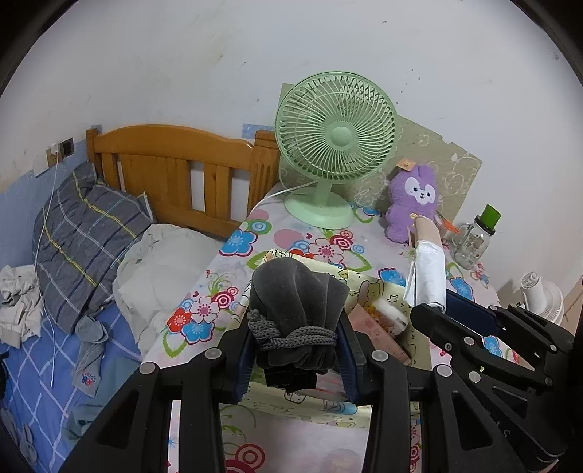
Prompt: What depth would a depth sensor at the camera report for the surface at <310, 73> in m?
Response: 0.422 m.

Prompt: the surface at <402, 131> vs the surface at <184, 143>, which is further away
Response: The surface at <184, 143>.

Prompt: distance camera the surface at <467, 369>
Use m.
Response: 0.074 m.

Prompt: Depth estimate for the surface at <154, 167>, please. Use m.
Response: 0.651 m.

